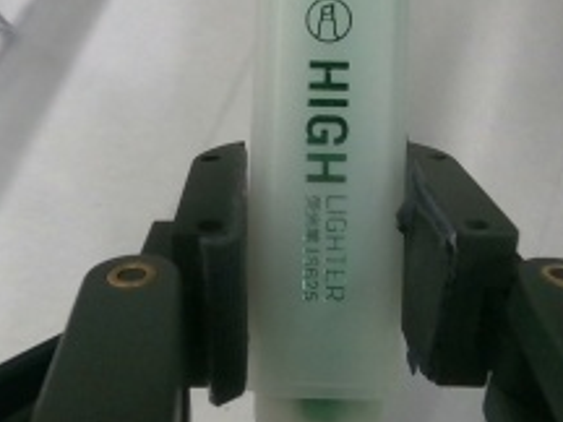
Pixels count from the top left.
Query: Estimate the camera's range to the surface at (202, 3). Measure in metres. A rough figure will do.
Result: 0.18 m
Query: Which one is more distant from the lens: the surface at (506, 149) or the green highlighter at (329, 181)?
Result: the surface at (506, 149)
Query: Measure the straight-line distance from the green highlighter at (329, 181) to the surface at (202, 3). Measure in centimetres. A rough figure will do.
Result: 12 cm
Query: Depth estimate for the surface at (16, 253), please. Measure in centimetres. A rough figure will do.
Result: 16 cm
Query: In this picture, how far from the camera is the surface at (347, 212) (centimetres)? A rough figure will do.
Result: 8 cm
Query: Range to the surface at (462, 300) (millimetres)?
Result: 69 mm
